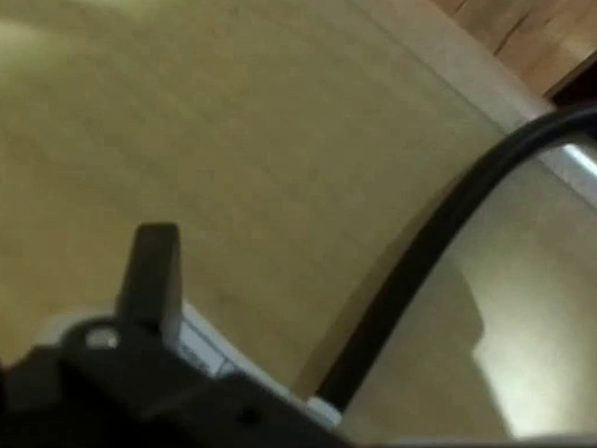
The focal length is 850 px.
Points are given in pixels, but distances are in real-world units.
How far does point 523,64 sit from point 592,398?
3.359 ft

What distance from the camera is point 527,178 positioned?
22.6cm

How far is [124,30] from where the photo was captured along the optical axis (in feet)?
0.694

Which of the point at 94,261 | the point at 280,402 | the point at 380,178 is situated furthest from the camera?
the point at 380,178

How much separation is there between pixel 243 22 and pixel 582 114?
9.3cm

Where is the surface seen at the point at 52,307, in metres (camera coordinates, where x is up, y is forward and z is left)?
(-0.019, 0.190, 0.056)

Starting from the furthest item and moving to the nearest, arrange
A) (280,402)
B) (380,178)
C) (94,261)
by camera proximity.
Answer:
(380,178) > (94,261) > (280,402)

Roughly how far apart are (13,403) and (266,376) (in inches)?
3.58

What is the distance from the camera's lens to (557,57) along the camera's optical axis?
118.8 centimetres

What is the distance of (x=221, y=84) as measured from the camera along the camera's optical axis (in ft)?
0.702

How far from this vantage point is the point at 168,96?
0.210 meters

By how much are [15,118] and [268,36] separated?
68mm

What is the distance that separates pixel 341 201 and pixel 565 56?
1069 millimetres

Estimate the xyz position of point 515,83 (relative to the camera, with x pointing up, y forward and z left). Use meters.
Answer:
(0.039, 0.235, -0.060)

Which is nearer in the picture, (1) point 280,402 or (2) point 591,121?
(1) point 280,402

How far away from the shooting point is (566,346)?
0.216 metres

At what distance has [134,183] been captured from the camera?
202 millimetres

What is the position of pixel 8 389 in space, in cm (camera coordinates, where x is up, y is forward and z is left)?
(-2.2, 11.1, 3.8)

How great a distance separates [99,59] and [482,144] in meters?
0.102

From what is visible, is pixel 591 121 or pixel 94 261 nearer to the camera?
pixel 94 261

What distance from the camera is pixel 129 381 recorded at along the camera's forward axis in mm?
106

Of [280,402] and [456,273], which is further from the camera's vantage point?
[456,273]

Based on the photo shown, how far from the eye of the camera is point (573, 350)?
216 millimetres
